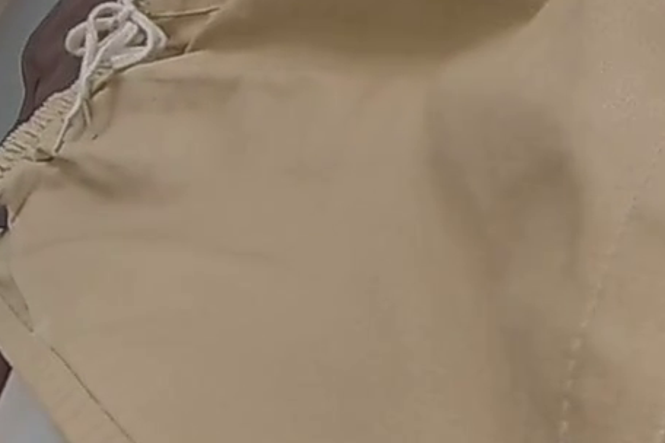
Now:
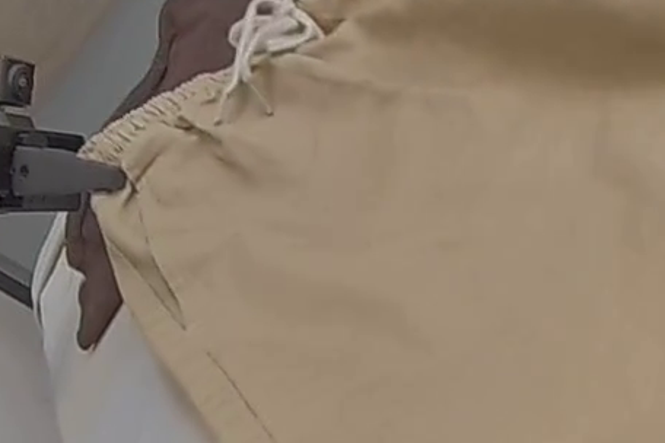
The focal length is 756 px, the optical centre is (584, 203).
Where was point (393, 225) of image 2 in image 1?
[235, 233]
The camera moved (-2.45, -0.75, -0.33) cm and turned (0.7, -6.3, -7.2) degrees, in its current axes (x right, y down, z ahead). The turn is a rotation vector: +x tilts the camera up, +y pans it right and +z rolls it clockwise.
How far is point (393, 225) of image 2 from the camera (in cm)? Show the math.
Same point in image 1: (235, 233)
Lens distortion: too large to triangulate
Depth ≈ 24.9 cm
